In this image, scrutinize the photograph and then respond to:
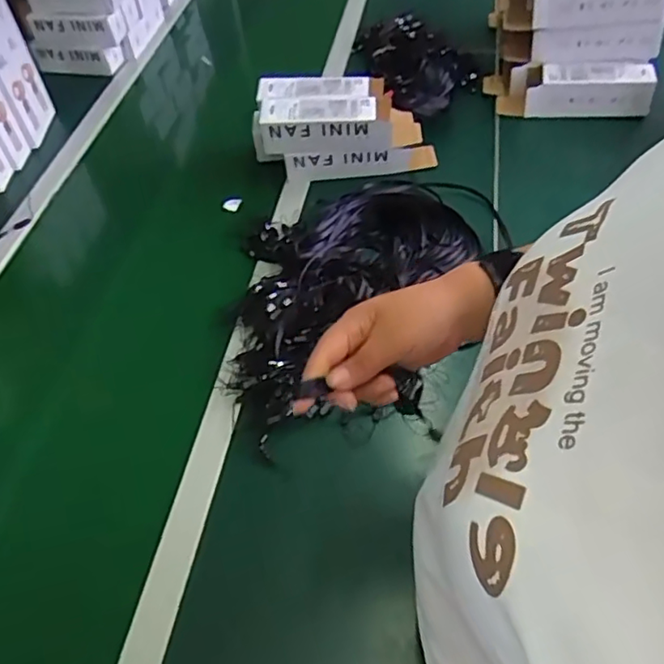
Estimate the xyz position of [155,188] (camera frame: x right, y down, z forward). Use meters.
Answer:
(-0.444, -0.361, 1.506)

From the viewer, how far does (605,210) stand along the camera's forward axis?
294 millimetres

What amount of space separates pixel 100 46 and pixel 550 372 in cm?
131.8

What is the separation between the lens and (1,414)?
1191 millimetres

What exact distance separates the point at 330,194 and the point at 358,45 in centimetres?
48.9

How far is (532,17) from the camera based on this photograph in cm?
101.5

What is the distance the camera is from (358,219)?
0.89 metres

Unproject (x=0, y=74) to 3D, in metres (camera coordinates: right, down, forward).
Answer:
(-0.577, -0.448, 1.043)

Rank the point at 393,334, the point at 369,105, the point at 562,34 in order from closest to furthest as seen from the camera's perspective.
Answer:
the point at 393,334 < the point at 369,105 < the point at 562,34

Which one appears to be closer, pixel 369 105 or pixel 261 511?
pixel 261 511

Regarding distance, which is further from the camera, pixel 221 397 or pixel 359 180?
pixel 359 180

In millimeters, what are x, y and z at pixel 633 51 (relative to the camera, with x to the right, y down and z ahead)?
(509, -474, 1013)

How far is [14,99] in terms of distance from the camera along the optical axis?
1073 millimetres

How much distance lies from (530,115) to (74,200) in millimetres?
882

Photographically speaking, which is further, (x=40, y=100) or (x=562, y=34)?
(x=40, y=100)

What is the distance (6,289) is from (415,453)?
856mm

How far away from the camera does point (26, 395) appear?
1.22m

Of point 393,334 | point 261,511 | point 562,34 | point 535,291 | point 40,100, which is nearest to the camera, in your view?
point 535,291

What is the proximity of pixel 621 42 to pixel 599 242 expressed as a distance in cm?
92.1

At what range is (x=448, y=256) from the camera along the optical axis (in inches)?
33.05

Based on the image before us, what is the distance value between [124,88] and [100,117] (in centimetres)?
9.6

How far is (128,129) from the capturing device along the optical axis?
4.321ft

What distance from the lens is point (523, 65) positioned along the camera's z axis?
3.543ft
